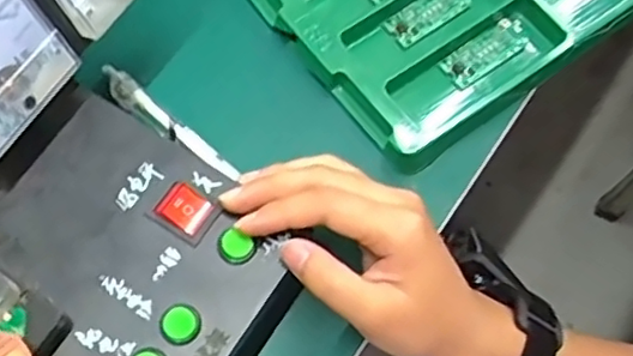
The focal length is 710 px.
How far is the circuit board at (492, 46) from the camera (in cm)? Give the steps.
Edge pixels: (442, 71), (524, 27)
Actual span ≈ 5.6 cm
Apparent span = √((524 − 442)² + (71 − 27)²) = 93 px
Distance from the camera = focal length × actual span ÷ apparent span = 710 × 5.6 ÷ 93 = 42.8 cm
